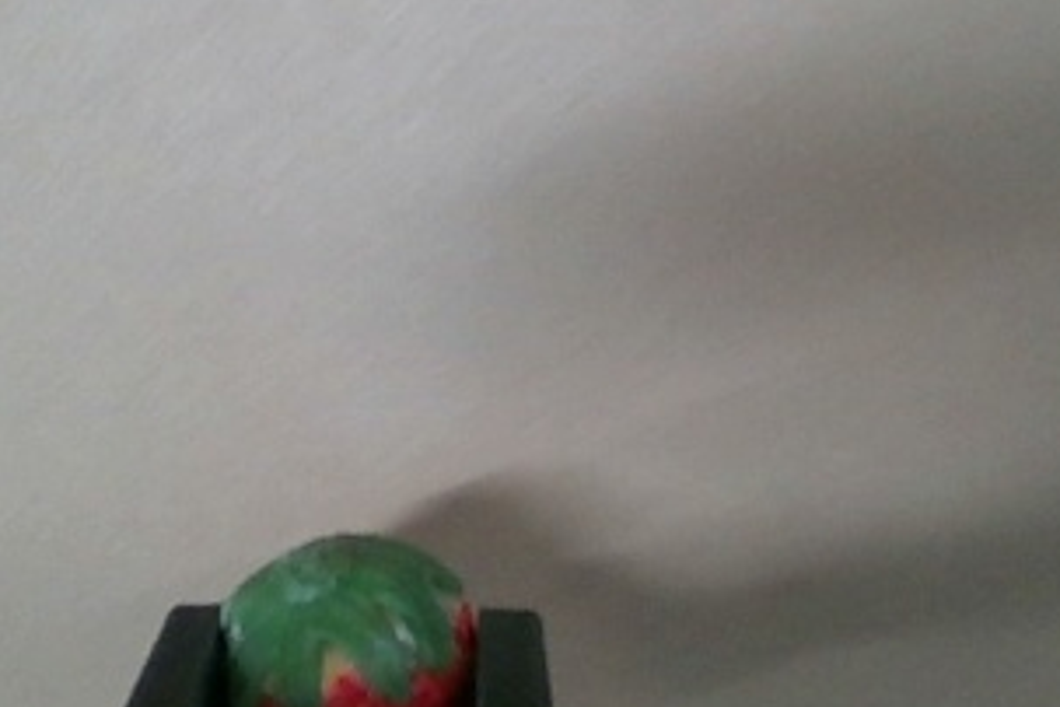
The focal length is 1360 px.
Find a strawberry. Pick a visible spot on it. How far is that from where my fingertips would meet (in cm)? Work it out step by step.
Where the fingertips would meet: pixel (360, 691), depth ≈ 16.4 cm
Strawberry: pixel (351, 694), depth ≈ 13.8 cm
Forward = object depth − fingertip depth = 13.8 − 16.4 = -2.6 cm
Right of the fingertips ≈ 0.1 cm
Down from the fingertips ≈ -0.9 cm
Distance = √(forward² + right² + down²) = √((-2.6)² + 0.1² + (-0.9)²) = 2.8 cm
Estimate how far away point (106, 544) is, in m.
0.189
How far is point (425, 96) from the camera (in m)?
0.171
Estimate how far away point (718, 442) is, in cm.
16.8
